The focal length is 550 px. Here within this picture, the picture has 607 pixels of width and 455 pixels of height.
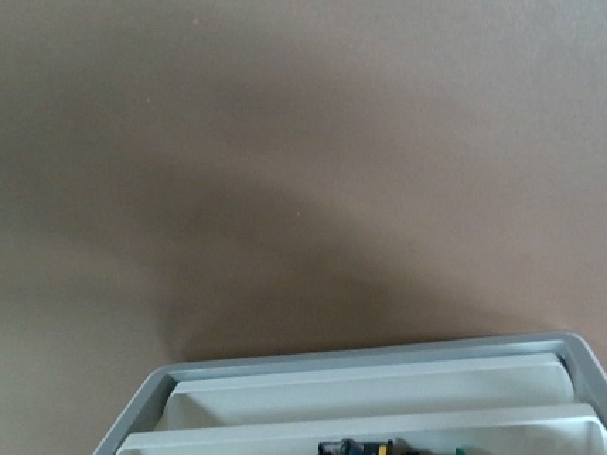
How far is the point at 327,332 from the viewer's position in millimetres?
355

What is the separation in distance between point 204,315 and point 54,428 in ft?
0.556

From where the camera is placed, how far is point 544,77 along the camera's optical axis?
0.277 meters

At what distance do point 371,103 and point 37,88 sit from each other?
0.618ft

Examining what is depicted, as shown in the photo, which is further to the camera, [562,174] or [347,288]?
[347,288]

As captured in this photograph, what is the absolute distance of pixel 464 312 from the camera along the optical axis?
332 mm

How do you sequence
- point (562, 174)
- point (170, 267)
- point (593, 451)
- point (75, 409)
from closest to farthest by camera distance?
point (593, 451) → point (562, 174) → point (170, 267) → point (75, 409)

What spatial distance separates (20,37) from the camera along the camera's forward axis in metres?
0.320

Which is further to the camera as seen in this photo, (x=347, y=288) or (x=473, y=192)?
(x=347, y=288)

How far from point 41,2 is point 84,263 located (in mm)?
153

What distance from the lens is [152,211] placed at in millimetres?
345

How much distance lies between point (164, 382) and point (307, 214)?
0.495ft

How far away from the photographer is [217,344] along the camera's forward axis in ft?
1.225

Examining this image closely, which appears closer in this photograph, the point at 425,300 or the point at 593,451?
the point at 593,451

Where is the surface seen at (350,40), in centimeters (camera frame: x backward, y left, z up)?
(-28.9, -2.5, 9.6)

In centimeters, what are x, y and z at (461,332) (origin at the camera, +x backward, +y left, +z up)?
(-33.8, -10.1, -6.7)

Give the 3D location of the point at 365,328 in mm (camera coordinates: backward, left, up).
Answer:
(-349, -40, -65)

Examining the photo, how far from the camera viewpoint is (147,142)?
329 millimetres

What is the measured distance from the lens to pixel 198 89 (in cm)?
31.3

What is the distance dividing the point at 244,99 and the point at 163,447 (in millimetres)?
192

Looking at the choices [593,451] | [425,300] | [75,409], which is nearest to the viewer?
[593,451]

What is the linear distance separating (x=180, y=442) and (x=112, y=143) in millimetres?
174

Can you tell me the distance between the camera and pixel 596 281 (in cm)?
30.9
